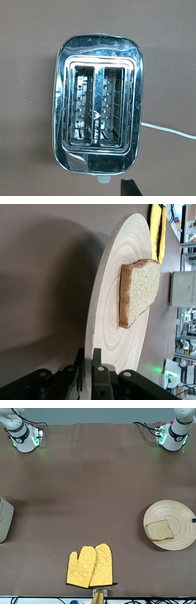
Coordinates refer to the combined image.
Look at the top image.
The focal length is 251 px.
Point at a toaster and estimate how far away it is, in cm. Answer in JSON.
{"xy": [97, 108], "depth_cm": 43.5}
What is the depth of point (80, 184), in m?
0.624
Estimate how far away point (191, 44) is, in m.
0.602
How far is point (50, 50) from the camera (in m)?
0.617
